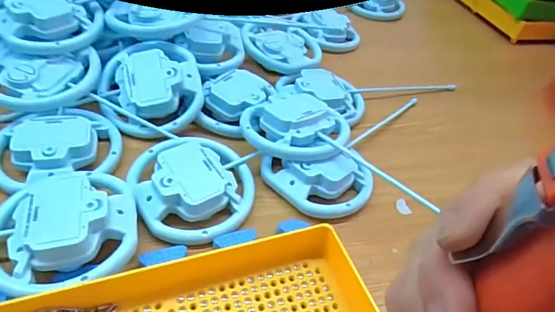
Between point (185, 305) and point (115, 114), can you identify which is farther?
point (115, 114)

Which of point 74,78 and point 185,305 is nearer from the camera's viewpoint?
point 185,305

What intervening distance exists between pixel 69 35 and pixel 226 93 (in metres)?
0.17

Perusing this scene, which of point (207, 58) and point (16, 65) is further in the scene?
point (207, 58)

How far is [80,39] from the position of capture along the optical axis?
0.41 meters

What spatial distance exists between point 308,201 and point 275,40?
0.853 feet

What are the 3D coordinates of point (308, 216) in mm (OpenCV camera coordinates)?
(27, 52, 356)

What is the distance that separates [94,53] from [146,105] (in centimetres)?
8.8

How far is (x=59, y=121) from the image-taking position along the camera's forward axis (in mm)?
364

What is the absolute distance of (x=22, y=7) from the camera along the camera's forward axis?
15.61 inches

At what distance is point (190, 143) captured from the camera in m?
0.37

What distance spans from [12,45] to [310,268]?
1.147ft

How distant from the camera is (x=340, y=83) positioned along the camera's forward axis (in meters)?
0.48

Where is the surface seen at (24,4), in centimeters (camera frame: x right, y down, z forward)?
(-24.8, -14.9, 40.0)

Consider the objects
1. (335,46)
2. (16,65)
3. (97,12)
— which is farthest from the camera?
(335,46)

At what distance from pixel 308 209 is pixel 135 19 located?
0.907 feet

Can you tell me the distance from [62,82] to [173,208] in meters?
0.18

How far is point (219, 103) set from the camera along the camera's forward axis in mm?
427

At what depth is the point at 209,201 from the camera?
325mm

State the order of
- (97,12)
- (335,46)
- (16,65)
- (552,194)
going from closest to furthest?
(552,194)
(16,65)
(97,12)
(335,46)

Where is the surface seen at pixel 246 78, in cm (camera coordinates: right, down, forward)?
(-3.4, -8.6, 45.5)

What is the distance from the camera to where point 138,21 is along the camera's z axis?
0.43 metres

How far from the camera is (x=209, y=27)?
0.46 meters
